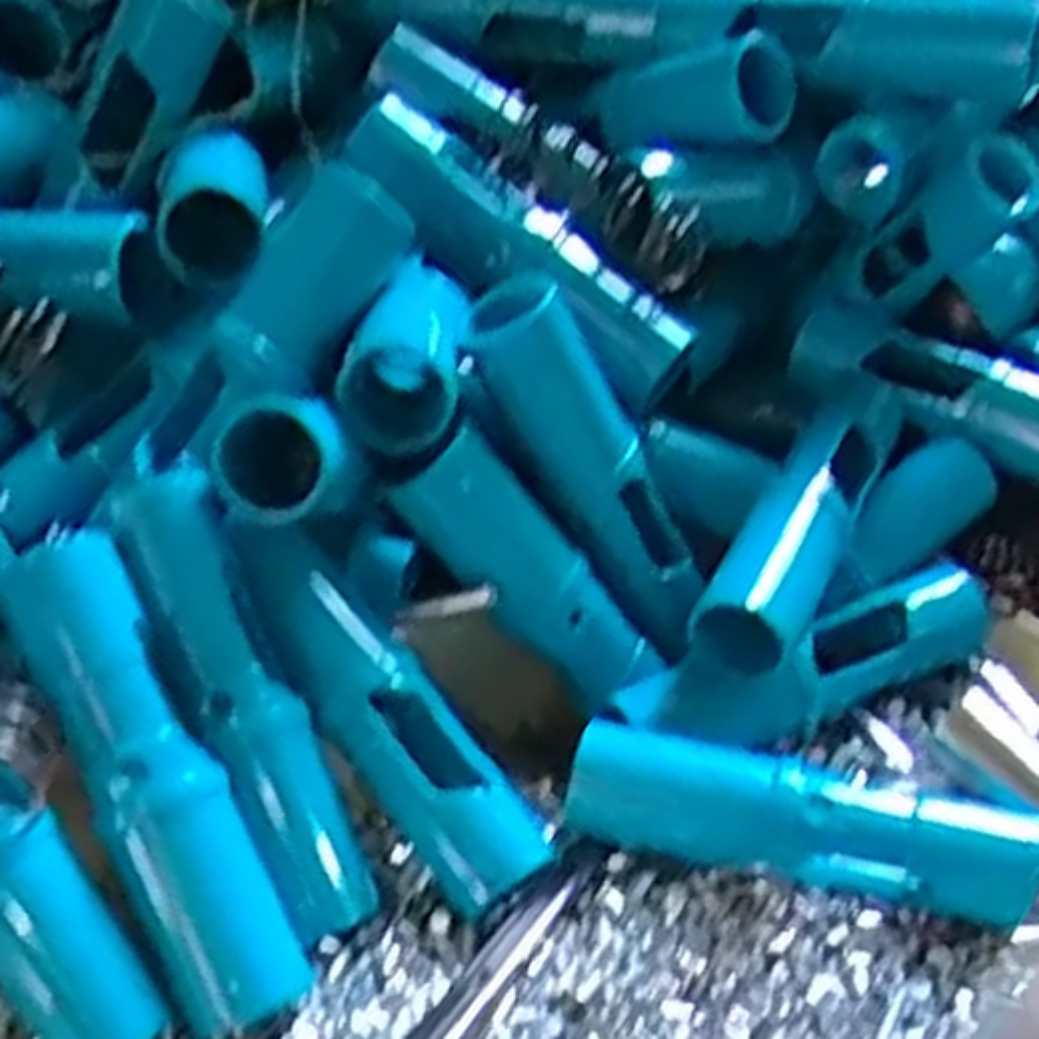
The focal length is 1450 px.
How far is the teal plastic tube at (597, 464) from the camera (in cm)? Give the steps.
Edges: (487, 294), (686, 642)
Real size ≈ 11.5 cm
Size in the image = √((686 - 487)² + (642 - 294)²) = 401 px
Distance from the camera = focal length × real size / size in the image = 1450 × 11.5 / 401 = 41.6 cm
